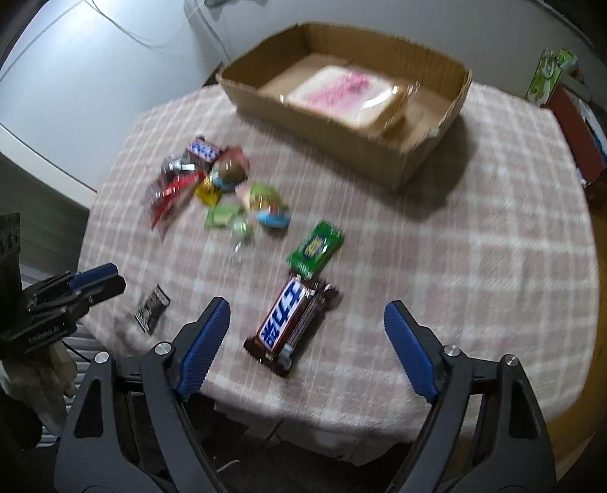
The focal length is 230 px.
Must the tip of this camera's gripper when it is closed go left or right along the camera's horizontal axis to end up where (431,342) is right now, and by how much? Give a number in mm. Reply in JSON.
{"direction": "right", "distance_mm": 47}

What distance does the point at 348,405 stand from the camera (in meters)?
0.143

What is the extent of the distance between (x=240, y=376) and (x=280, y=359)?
4.8 centimetres

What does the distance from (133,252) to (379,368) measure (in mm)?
302

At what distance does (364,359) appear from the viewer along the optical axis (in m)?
0.153

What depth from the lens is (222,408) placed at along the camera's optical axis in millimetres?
162

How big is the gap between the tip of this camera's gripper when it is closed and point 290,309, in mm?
33

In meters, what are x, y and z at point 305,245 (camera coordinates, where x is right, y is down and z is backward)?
(0.000, 0.004, -0.186)

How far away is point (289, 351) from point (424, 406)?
11.7cm

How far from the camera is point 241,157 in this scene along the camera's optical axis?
9.09 inches

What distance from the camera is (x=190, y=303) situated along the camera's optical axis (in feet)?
0.658

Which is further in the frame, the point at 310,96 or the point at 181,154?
the point at 181,154

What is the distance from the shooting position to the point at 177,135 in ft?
0.977

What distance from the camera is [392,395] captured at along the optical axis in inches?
5.43

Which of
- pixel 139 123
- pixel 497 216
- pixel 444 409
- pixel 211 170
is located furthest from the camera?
pixel 139 123

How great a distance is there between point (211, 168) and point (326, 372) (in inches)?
9.07

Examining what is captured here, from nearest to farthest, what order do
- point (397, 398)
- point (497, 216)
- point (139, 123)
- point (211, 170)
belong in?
point (397, 398) → point (497, 216) → point (211, 170) → point (139, 123)

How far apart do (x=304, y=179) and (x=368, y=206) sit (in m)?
0.066

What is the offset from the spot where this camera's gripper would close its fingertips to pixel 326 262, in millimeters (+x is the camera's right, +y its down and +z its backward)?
(15, -19, -53)

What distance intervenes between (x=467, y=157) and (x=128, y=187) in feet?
1.521

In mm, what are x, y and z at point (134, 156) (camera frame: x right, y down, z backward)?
(-312, -152, -322)

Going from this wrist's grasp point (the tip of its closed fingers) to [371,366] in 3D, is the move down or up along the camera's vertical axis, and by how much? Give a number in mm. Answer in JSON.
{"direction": "down", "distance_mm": 57}

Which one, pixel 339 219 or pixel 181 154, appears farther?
pixel 181 154

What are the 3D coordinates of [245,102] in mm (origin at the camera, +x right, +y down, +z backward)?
(-70, -159, -232)

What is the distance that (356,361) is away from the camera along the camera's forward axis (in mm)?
153

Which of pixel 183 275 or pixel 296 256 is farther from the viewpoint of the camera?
pixel 183 275

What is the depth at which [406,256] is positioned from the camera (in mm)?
170
